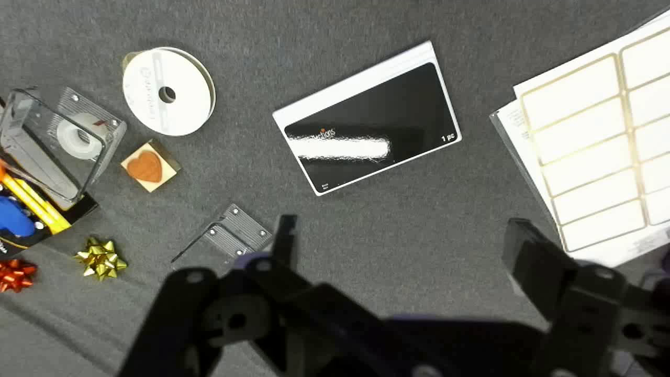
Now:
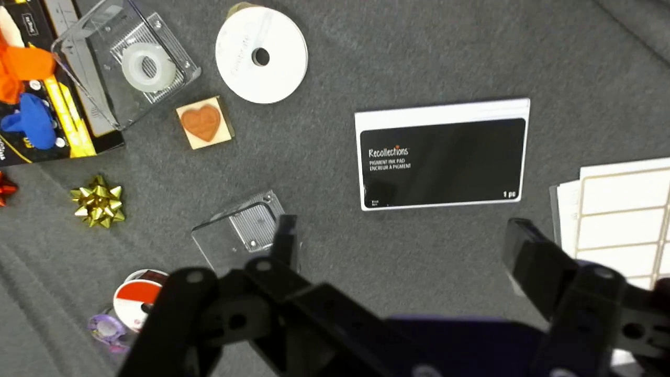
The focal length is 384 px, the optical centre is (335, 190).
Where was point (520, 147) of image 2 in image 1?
[440, 90]
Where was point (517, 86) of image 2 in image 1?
[416, 31]
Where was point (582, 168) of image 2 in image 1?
[515, 87]
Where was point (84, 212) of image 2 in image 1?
[90, 271]
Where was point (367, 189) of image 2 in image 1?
[312, 177]
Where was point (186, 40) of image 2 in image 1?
[103, 101]
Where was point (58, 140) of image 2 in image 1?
[37, 224]
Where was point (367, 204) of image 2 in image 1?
[319, 190]
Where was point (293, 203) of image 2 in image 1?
[258, 208]
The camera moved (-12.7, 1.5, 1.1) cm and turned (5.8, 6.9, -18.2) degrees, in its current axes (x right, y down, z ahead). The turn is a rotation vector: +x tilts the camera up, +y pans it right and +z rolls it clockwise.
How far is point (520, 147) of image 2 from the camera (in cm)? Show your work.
In image 1: (440, 90)
Lens distortion: small
Without the rotation = (440, 90) rotated by (-5.8, -6.9, 18.2) degrees = (410, 161)
Parallax in x = 410 - 520 = -110 px
Pixels from centre = 410 - 335 = 75 px
Depth = (focal length * move right - pixels from centre * move ahead) / parallax = (384 * (-12.7) - 75 * 1.1) / (-110) = (-4876.8 - 82.5) / (-110) = -4959.3 / (-110) = 45.1 cm
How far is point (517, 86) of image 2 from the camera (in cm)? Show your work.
In image 1: (416, 31)
Lens distortion: small
Without the rotation = (416, 31) rotated by (-5.8, -6.9, 18.2) degrees = (404, 101)
Parallax in x = 404 - 517 = -113 px
Pixels from centre = 404 - 335 = 69 px
Depth = (focal length * move right - pixels from centre * move ahead) / parallax = (384 * (-12.7) - 69 * 1.1) / (-113) = (-4876.8 - 75.9) / (-113) = -4952.7 / (-113) = 43.8 cm
